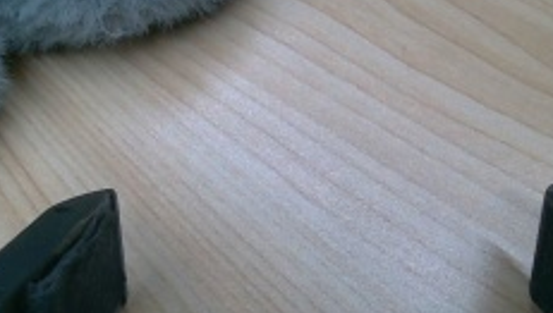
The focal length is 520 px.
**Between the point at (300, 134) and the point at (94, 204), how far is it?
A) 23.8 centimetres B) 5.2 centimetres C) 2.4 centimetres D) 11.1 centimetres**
B

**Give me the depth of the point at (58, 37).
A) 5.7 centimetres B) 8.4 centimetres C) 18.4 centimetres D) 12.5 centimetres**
D

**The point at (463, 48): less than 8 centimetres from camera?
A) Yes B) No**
B

